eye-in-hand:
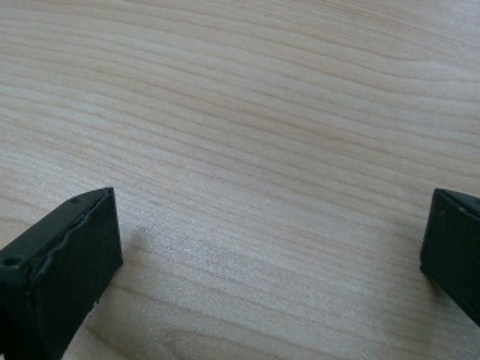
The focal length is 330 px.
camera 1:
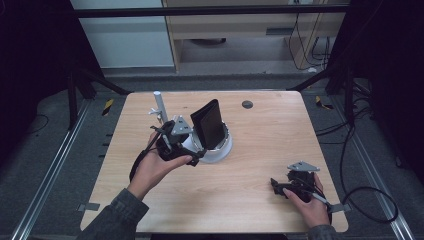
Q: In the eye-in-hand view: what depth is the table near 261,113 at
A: 0.120 m
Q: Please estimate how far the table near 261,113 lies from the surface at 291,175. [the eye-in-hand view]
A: 0.027 m
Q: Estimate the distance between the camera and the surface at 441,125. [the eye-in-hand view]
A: 0.117 m
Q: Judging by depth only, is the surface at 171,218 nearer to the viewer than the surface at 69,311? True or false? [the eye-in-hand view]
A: False
